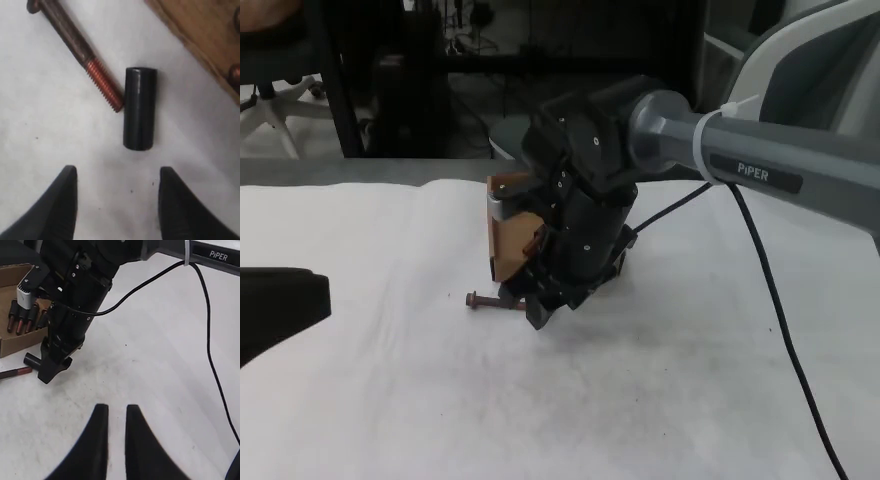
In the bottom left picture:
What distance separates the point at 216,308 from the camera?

About 26.4 in.

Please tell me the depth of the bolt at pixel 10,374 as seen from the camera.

About 15.4 in.

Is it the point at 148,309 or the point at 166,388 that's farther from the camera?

The point at 148,309.

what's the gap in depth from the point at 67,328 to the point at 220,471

About 4.5 in.

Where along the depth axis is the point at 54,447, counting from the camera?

About 14.2 in.

